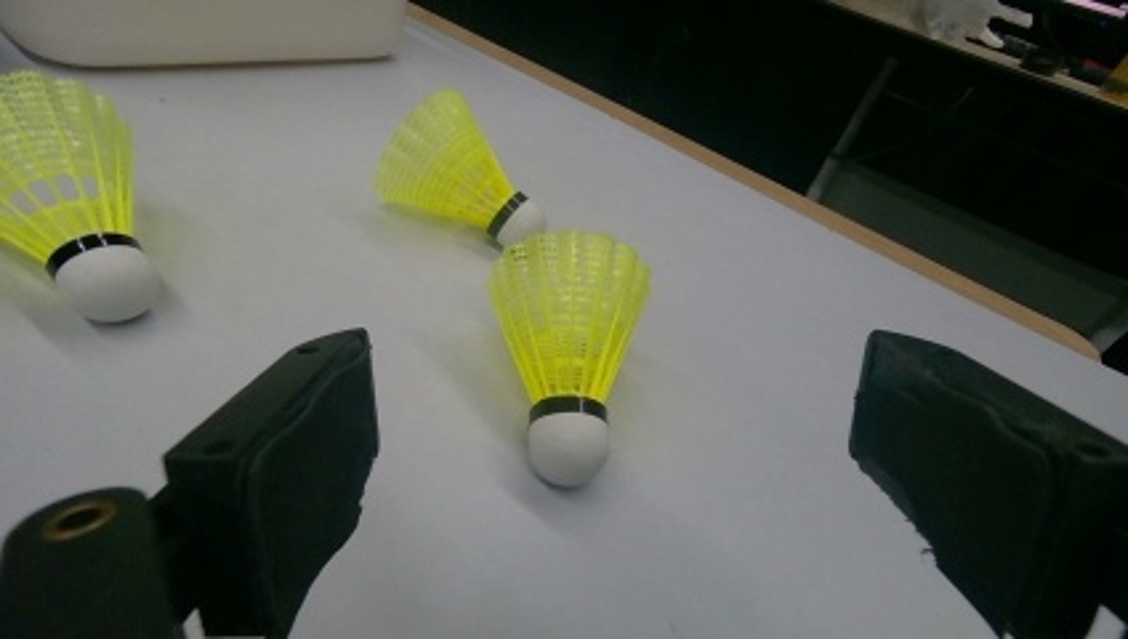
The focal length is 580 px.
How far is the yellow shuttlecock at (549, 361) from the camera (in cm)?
19.6
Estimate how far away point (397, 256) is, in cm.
26.4
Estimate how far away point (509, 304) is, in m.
0.207
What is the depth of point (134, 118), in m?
0.298
